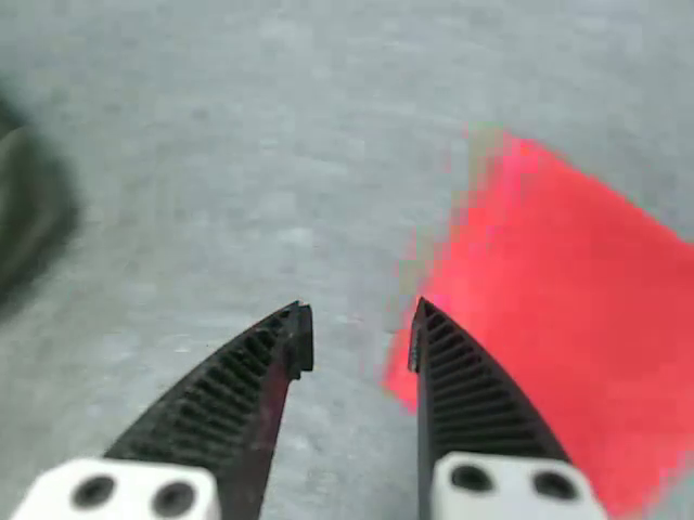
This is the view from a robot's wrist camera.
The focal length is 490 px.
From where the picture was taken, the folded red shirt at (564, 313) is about 24.4 cm away.
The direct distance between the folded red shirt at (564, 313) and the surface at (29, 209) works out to 26.4 cm.
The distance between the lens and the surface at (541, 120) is 25.2 cm.
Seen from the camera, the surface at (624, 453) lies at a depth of 25.7 cm.
